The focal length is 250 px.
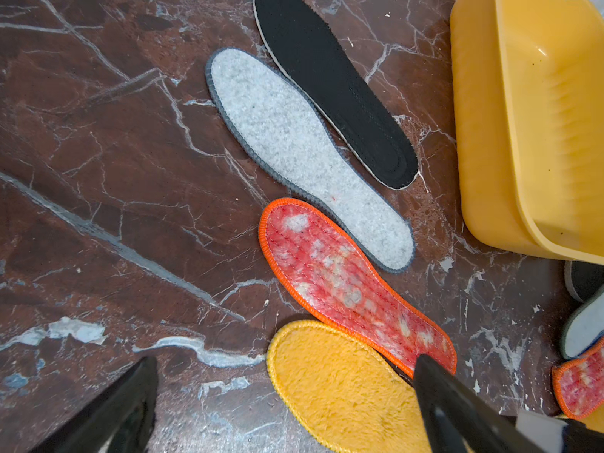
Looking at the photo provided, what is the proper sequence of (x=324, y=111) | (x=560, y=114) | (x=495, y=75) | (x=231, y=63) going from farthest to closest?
1. (x=560, y=114)
2. (x=495, y=75)
3. (x=324, y=111)
4. (x=231, y=63)

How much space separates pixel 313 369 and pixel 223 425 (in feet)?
0.250

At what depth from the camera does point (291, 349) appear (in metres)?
0.202

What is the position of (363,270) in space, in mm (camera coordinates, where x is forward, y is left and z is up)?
(242, -57, -38)

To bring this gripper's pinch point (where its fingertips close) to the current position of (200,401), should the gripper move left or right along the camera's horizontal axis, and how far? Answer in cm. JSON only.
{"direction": "left", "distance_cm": 6.7}

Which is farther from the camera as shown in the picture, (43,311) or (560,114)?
(560,114)

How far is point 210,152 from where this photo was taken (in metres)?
0.209

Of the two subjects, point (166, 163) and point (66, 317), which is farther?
point (166, 163)

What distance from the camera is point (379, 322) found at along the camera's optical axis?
9.48 inches

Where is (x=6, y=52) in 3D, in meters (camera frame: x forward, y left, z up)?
(0.162, 0.204, 0.113)

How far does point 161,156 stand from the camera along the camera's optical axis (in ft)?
0.630

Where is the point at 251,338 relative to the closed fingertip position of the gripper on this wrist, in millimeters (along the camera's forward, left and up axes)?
(104, 35, -33)

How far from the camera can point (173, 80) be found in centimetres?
20.5

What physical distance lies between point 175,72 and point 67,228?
5.53 inches

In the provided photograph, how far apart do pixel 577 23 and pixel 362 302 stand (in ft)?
1.658

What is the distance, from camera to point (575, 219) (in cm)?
38.1

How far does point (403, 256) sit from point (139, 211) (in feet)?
0.788

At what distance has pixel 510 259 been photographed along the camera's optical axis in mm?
338

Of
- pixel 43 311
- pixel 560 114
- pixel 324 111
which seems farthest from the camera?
pixel 560 114

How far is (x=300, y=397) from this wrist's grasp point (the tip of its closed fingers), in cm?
13.1

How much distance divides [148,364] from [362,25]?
366 millimetres

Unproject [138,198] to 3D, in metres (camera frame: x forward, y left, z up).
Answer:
(0.181, 0.122, 0.020)

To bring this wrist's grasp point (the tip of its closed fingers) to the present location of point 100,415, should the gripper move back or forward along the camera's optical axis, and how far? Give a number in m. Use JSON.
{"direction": "back", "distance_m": 0.030}

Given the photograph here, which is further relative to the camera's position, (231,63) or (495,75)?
(495,75)

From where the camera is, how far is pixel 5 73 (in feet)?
0.525

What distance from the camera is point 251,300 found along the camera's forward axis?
204 mm

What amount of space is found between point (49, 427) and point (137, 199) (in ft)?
0.460
